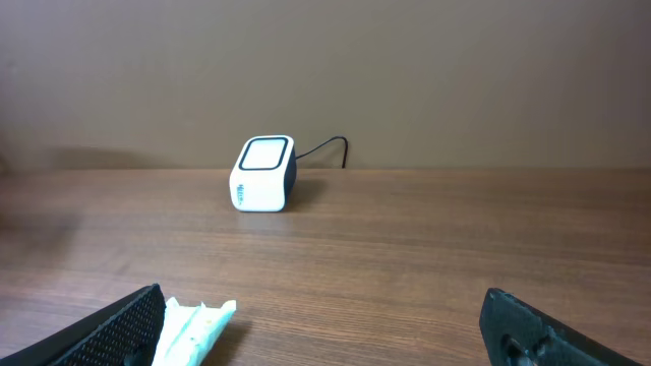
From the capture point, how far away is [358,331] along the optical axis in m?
0.303

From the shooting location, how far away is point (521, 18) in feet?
1.564

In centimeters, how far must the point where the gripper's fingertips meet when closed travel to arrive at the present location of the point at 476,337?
25.6

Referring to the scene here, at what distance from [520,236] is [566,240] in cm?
4.8

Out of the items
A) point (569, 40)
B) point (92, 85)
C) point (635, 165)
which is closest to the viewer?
point (569, 40)

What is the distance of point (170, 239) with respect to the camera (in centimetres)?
47.4

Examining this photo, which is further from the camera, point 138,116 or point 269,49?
point 138,116

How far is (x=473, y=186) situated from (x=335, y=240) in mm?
254

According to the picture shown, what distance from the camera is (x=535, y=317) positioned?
72mm

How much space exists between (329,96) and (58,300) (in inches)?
18.98

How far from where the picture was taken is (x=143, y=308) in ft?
0.276

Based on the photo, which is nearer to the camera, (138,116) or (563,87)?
(563,87)

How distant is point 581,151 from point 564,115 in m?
0.074

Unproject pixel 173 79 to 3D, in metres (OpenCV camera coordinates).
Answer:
(-0.293, -0.201, 0.645)

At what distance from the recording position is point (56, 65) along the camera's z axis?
2.253 ft

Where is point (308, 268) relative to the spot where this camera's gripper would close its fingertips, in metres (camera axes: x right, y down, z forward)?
(-0.016, 0.068, 0.295)

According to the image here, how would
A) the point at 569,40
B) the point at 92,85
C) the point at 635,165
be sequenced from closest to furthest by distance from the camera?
the point at 569,40, the point at 635,165, the point at 92,85

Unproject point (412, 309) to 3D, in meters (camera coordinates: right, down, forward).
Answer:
(0.088, 0.125, 0.321)

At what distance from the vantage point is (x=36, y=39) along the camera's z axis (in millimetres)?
668

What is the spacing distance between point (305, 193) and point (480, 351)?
352 millimetres

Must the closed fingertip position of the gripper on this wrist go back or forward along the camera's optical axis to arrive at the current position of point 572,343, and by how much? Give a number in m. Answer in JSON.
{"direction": "back", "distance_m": 0.032}

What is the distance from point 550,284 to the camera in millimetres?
332

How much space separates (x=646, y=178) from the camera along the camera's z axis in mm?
500

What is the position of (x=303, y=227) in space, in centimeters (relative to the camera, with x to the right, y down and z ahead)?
(-2.7, 6.5, 47.1)

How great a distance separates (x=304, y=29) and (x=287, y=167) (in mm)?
235

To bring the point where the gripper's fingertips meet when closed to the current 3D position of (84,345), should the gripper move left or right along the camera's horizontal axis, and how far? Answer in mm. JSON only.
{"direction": "left", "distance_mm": 46}

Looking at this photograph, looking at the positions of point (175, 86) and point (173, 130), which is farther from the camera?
point (173, 130)
